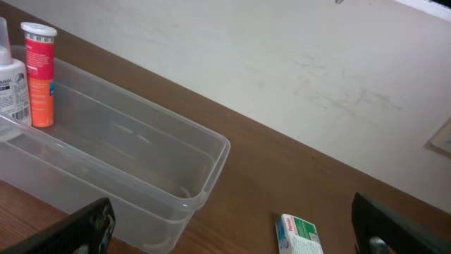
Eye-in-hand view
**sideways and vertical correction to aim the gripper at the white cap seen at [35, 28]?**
225 mm to the left and 65 mm up should do it.

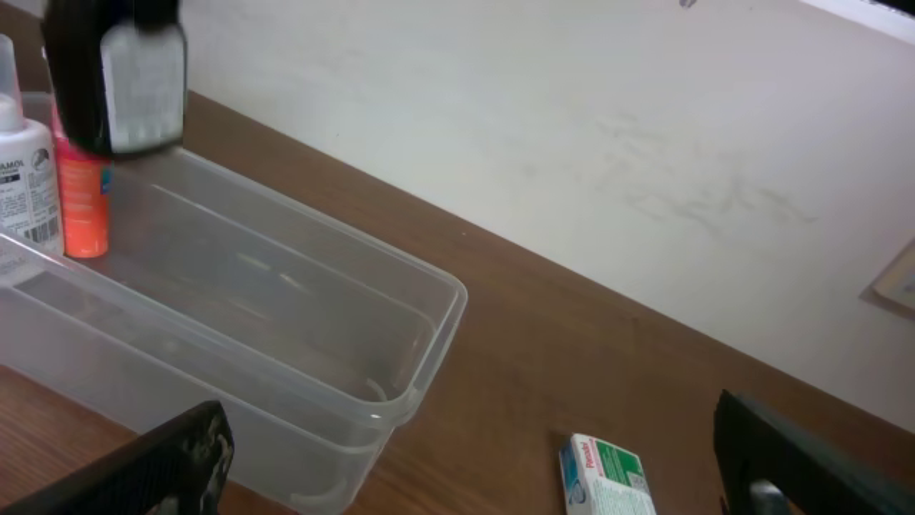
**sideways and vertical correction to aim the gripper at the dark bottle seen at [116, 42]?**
136 mm to the left and 73 mm up should do it.

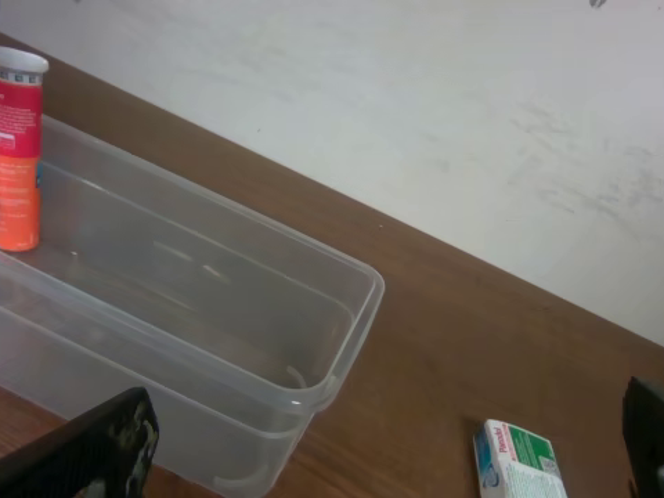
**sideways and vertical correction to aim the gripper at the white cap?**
223 mm to the left and 64 mm up should do it.

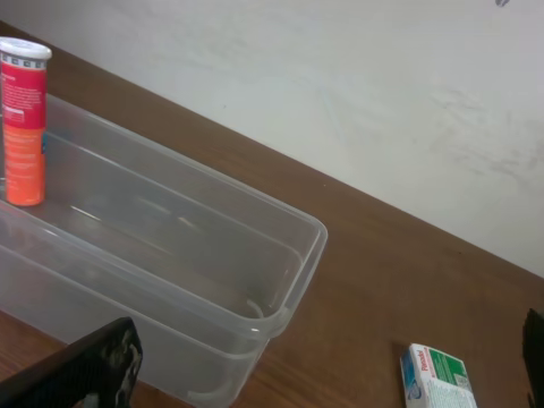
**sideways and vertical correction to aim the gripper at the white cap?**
219 mm to the left and 62 mm up should do it.

